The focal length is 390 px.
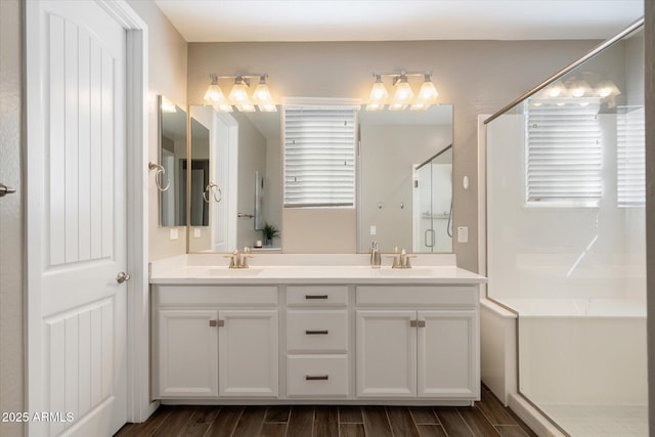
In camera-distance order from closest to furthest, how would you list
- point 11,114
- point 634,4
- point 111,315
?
point 11,114 < point 111,315 < point 634,4

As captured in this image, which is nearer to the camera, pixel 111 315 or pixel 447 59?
pixel 111 315

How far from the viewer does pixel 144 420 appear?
2.17 metres

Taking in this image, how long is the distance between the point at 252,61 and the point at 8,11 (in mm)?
1723

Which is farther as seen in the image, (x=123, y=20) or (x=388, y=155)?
(x=388, y=155)

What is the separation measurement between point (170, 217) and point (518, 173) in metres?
2.21

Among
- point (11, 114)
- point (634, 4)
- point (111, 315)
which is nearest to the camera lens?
point (11, 114)

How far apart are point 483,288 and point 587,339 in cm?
97

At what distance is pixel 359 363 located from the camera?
2.27 metres

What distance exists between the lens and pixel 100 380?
1.89 meters

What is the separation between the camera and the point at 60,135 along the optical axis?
1.59 meters

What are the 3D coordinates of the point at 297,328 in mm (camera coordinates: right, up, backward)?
(-175, -635, -2275)

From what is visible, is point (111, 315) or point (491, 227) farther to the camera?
point (491, 227)

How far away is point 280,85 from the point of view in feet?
9.42

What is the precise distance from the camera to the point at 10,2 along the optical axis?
130 cm

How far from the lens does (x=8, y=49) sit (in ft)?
4.24

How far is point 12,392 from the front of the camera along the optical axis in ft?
4.31

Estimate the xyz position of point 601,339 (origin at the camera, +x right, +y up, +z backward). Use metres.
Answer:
(1.27, -0.56, -1.81)

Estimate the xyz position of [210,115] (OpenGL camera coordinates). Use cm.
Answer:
(-86, 76, -289)

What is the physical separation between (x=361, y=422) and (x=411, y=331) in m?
0.57

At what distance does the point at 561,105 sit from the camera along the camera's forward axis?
2.06 meters

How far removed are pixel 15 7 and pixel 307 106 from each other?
179 centimetres

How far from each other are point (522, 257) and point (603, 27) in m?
1.70
